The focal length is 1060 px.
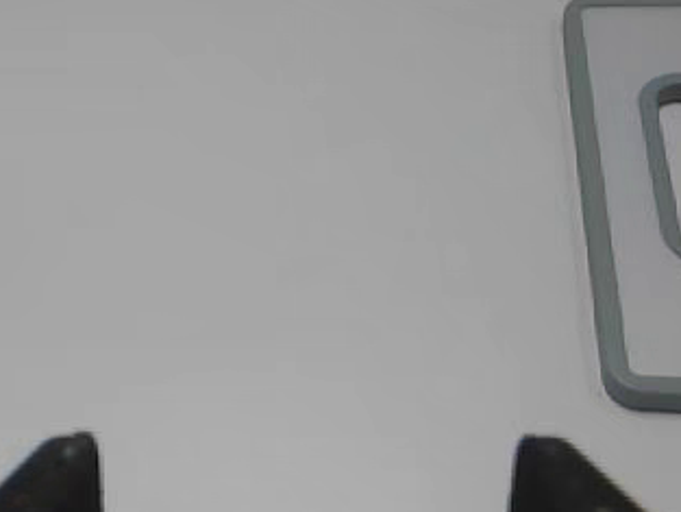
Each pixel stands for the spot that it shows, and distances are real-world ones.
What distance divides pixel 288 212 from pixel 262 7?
14.4 cm

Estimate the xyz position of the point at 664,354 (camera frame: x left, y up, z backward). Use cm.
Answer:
(-11.6, -3.5, -39.4)

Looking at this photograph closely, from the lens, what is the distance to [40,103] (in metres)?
0.509

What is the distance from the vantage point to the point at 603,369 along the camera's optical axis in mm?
393

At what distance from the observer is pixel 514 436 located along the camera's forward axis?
1.258 feet

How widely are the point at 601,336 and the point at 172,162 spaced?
202 mm

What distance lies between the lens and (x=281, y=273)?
0.434 metres

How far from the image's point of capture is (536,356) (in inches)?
15.91

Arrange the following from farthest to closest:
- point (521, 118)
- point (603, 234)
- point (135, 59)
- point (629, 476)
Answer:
point (135, 59), point (521, 118), point (603, 234), point (629, 476)

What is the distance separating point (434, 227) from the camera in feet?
1.465

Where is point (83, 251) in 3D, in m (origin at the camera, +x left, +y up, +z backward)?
(0.109, 0.002, -0.447)

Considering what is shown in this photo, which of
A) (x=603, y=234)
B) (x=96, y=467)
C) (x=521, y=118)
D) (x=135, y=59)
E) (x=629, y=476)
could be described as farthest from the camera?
(x=135, y=59)

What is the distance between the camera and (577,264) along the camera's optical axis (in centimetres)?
43.1

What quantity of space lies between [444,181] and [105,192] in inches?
5.88

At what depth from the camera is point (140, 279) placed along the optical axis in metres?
0.436

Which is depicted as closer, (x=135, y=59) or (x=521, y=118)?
(x=521, y=118)

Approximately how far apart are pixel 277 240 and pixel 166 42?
14.7 centimetres

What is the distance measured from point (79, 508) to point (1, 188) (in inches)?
15.44

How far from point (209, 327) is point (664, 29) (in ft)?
0.852

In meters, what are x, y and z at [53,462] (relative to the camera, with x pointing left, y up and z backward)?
(0.029, -0.021, -0.107)

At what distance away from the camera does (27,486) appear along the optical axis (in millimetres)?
102

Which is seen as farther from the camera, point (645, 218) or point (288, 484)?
point (645, 218)

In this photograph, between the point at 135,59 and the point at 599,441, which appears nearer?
the point at 599,441
